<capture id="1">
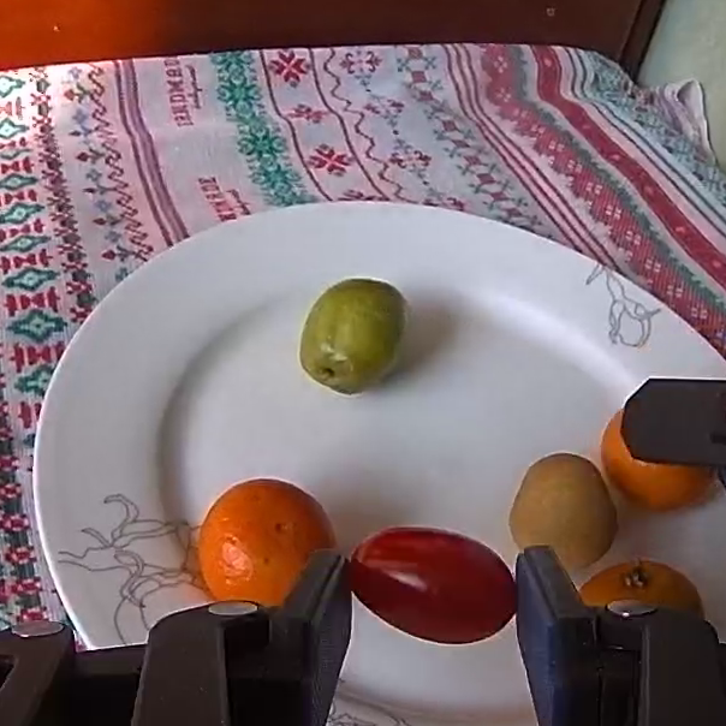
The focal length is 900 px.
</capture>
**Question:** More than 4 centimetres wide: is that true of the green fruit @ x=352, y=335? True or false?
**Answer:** False.

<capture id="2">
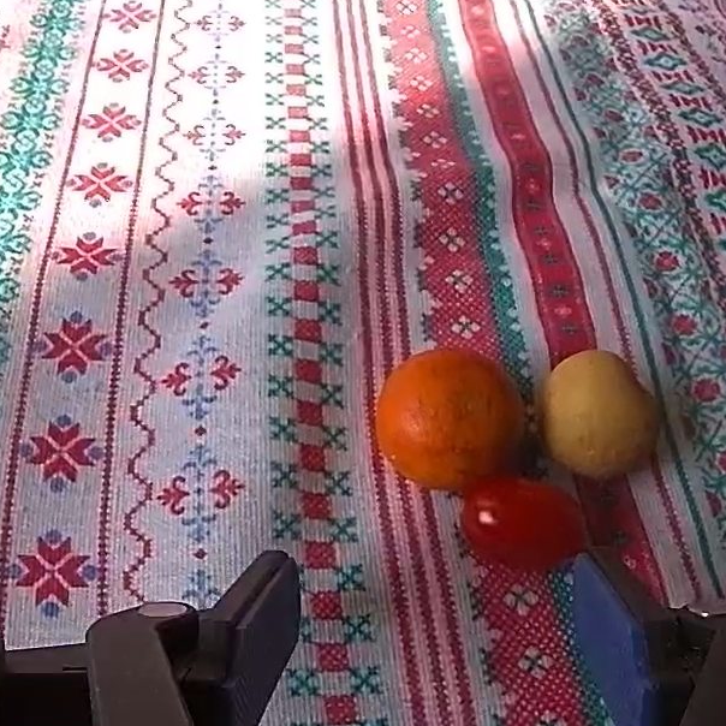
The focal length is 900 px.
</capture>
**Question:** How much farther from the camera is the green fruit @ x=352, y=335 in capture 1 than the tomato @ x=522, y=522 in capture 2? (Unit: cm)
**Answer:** 4.8 centimetres.

